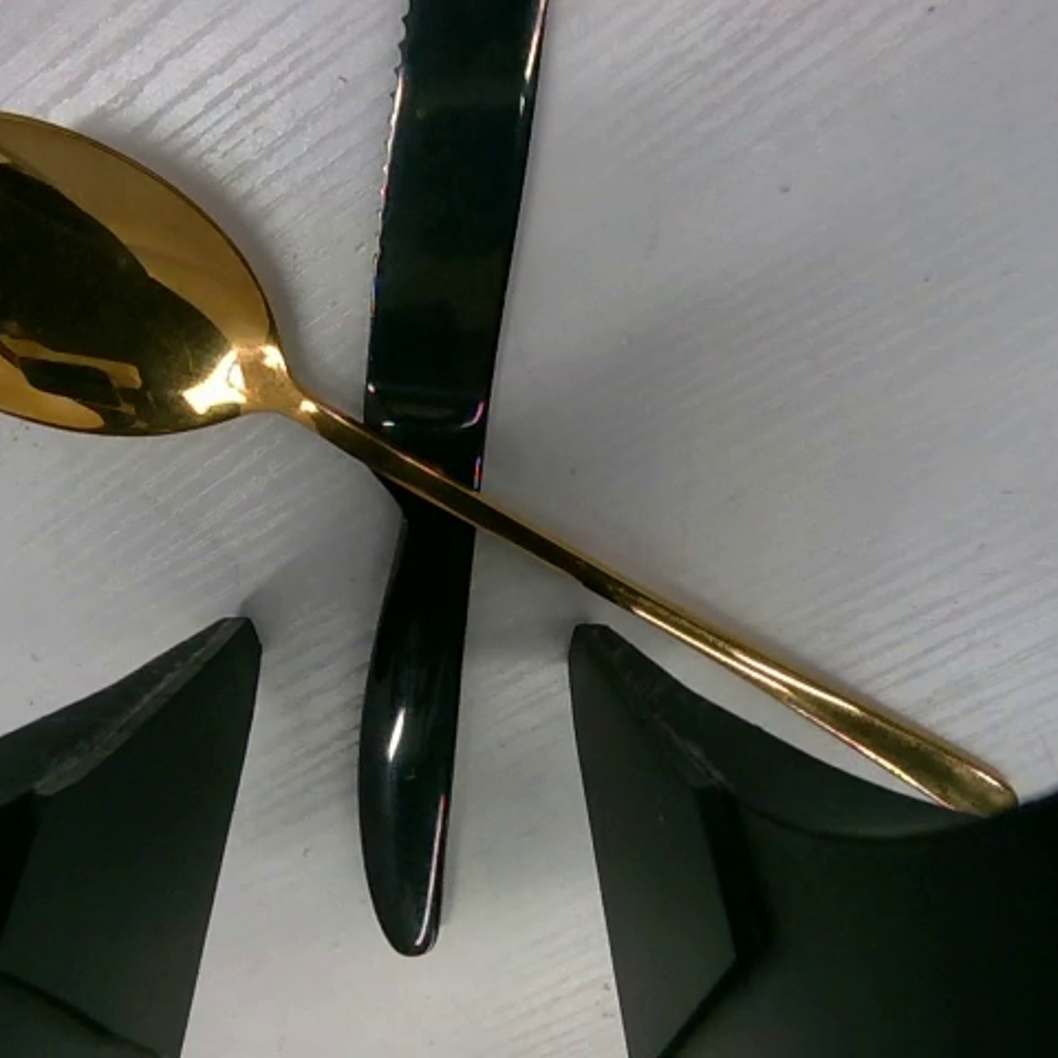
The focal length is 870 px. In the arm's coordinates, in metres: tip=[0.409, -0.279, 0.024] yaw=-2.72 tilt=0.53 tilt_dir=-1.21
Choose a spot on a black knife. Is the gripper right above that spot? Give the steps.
Black knife: pixel (441, 441)
Where the gripper would land: (411, 641)
Gap right in the image ≈ 0.005 m
Gap up in the image ≈ 0.036 m
Image right, in the arm's axes = (cos(yaw), sin(yaw)) = (cos(-2.72), sin(-2.72)) = (-0.912, -0.409)
Image up, in the arm's axes = (-sin(yaw), cos(yaw)) = (0.409, -0.912)
Move = gap right · image right + gap up · image up = 0.005 · (-0.912, -0.409) + 0.036 · (0.409, -0.912) = (0.010, -0.035) m
Goal = tip + move = (0.409, -0.279) + (0.010, -0.035) = (0.419, -0.314) m
Length of the move = √(0.010² + (-0.035)²) = 0.036 m
Lined up (within 0.02 m)? 0.036 ≥ 0.02, so no
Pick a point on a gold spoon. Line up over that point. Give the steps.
Gold spoon: pixel (45, 274)
Where the gripper would land: (411, 641)
Gap right in the image ≈ -0.046 m
Gap up in the image ≈ 0.062 m
Image right, in the arm's axes = (cos(yaw), sin(yaw)) = (cos(-2.72), sin(-2.72)) = (-0.912, -0.409)
Image up, in the arm's axes = (-sin(yaw), cos(yaw)) = (0.409, -0.912)
Move = gap right · image right + gap up · image up = -0.046 · (-0.912, -0.409) + 0.062 · (0.409, -0.912) = (0.067, -0.038) m
Goal = tip + move = (0.409, -0.279) + (0.067, -0.038) = (0.476, -0.317) m
Length of the move = √(0.067² + (-0.038)²) = 0.077 m
Lined up already (within 0.02 m)? 0.077 ≥ 0.02, so no
